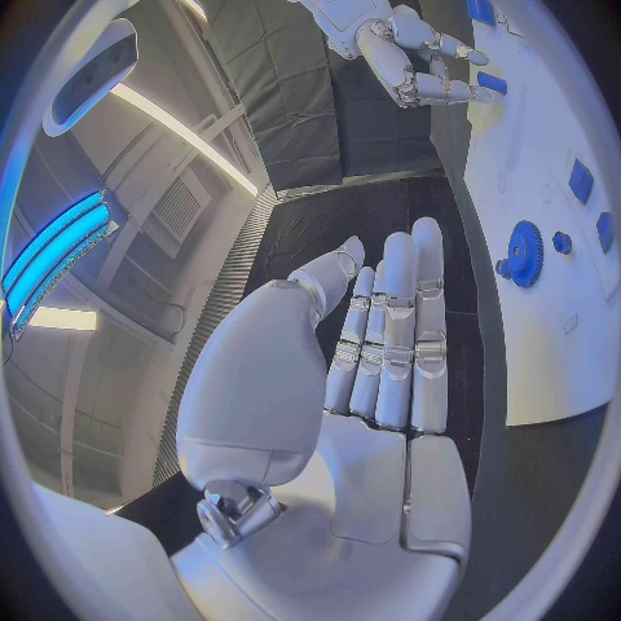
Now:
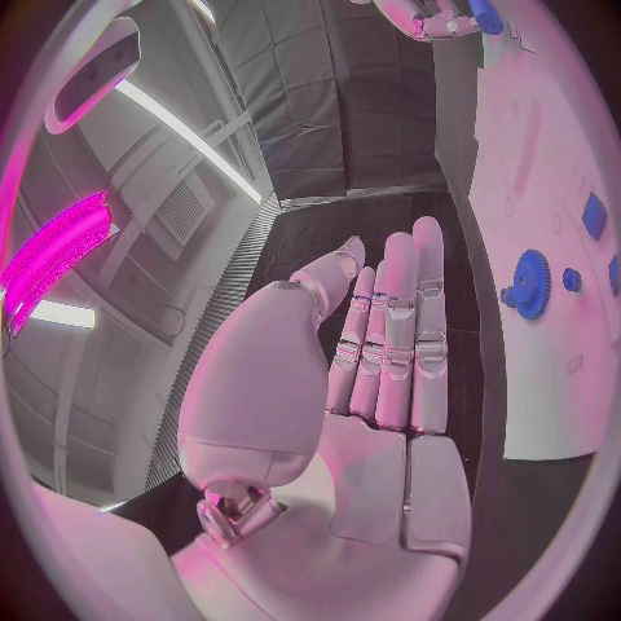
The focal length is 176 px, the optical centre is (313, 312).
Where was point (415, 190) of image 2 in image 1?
[412, 176]
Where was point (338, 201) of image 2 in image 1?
[335, 189]
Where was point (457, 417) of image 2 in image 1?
[458, 397]
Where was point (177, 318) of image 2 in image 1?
[178, 315]
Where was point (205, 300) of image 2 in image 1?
[205, 295]
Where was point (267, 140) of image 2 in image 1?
[261, 131]
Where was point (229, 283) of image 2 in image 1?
[228, 277]
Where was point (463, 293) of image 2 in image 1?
[462, 275]
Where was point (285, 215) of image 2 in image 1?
[282, 206]
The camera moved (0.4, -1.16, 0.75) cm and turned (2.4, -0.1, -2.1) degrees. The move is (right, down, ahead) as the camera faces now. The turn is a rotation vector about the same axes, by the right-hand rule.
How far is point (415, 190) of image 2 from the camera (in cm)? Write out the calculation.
In image 1: (412, 176)
Lens distortion: too large to triangulate
Depth ≈ 98.0 cm
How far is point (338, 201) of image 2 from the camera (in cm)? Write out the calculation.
In image 1: (335, 189)
Lens distortion: too large to triangulate
Depth ≈ 122.8 cm
